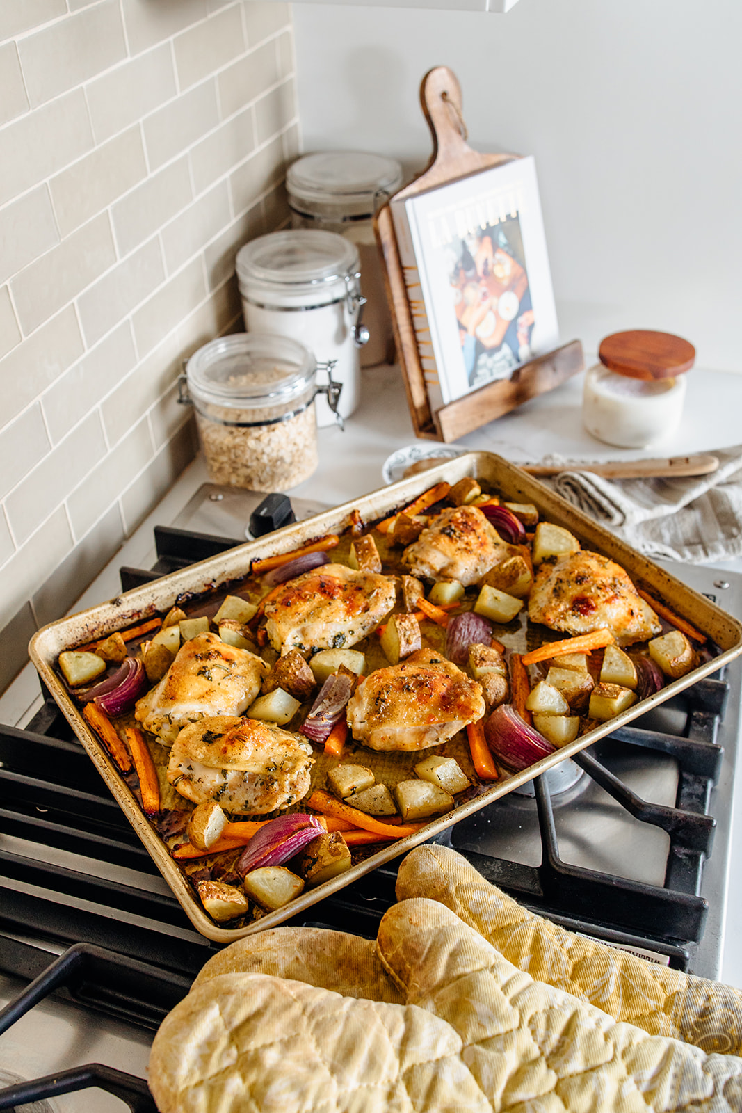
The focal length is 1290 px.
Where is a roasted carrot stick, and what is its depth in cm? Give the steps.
Pixel: (357, 816)
Edge pixels: (308, 799), (413, 834)
Size in the image = √((413 - 308)² + (834 - 799)²) = 111 px
Real size ≈ 8.1 cm
Depth = focal length × real size / size in the image = 1290 × 8.1 / 111 = 94.1 cm
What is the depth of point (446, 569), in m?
1.12
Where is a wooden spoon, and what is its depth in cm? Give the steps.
Pixel: (634, 467)
Edge pixels: (523, 470), (717, 465)
Size in the image = √((717 - 523)² + (470 - 465)²) = 194 px
Real size ≈ 19.1 cm
Depth = focal length × real size / size in the image = 1290 × 19.1 / 194 = 127.0 cm
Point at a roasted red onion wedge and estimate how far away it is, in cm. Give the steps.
Pixel: (278, 842)
Edge pixels: (237, 866), (317, 819)
Size in the image = √((317 - 237)² + (866 - 819)²) = 93 px
Real size ≈ 6.6 cm
Depth = focal length × real size / size in the image = 1290 × 6.6 / 93 = 91.5 cm
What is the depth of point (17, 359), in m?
1.06
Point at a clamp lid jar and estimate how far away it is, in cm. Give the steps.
Pixel: (308, 300)
Edge pixels: (272, 231), (357, 401)
Size in the image = √((357 - 272)² + (401 - 231)²) = 190 px
Real size ≈ 19.7 cm
Depth = focal length × real size / size in the image = 1290 × 19.7 / 190 = 133.8 cm
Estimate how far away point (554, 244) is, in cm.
147.6
